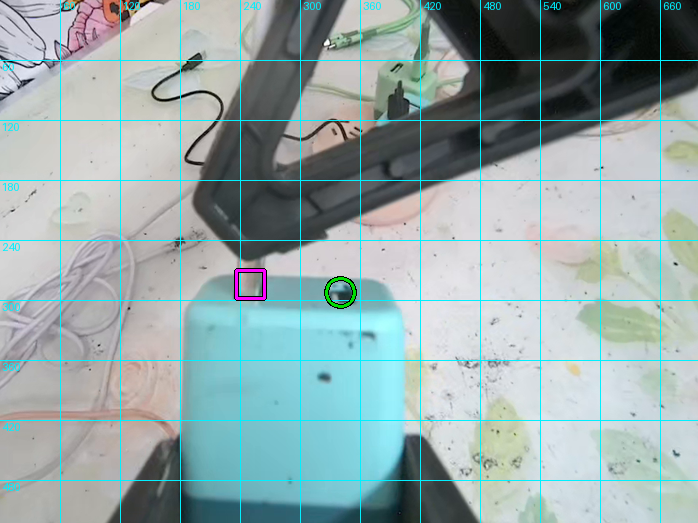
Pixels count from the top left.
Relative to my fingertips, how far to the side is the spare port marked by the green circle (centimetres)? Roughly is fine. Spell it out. One centimetre right.
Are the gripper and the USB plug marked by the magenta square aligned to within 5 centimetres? Yes.
